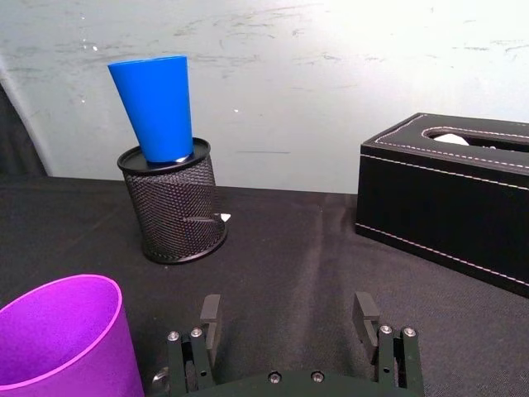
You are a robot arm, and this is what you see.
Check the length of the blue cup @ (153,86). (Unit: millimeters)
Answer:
84 mm
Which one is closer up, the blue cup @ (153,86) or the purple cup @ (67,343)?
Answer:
the purple cup
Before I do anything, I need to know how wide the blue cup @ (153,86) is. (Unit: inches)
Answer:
2.0 in
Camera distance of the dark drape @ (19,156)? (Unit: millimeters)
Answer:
860 mm
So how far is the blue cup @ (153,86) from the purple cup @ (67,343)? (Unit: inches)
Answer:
7.1 in
